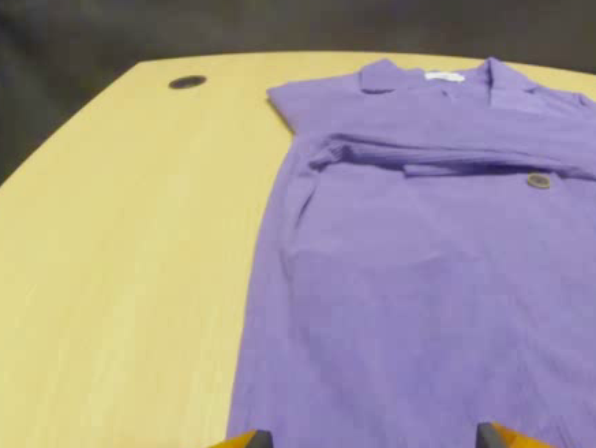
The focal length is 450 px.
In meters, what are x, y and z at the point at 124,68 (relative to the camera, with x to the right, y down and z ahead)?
(-0.379, -0.367, 0.823)

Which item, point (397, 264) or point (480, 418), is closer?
point (480, 418)

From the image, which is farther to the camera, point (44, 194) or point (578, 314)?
point (44, 194)

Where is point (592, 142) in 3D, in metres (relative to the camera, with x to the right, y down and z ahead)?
(0.325, -0.109, 0.401)

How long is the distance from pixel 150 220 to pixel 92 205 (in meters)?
0.08

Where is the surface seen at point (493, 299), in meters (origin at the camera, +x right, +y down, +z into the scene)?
(0.125, 0.056, 0.257)

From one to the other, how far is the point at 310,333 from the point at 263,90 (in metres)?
0.44

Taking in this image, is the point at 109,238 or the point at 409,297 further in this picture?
the point at 109,238

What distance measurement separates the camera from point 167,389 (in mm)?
230

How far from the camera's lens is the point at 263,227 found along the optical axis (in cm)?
33.0

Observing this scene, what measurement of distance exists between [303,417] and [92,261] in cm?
21.8

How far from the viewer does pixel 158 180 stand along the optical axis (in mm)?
407

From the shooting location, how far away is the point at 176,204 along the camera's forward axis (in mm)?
375

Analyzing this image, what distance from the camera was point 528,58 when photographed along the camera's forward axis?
681mm

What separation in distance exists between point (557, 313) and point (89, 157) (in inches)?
19.27

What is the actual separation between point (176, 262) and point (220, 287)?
4.6 centimetres

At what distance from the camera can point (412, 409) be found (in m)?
0.20

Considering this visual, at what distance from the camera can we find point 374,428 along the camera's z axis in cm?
19.6

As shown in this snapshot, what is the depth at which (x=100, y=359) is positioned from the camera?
0.25m

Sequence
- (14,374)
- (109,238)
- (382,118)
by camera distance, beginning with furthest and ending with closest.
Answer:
1. (382,118)
2. (109,238)
3. (14,374)

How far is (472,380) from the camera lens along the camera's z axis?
0.21 m

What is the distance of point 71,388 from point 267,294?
5.85 inches

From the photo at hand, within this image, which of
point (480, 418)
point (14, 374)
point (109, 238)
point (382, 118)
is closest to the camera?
point (480, 418)
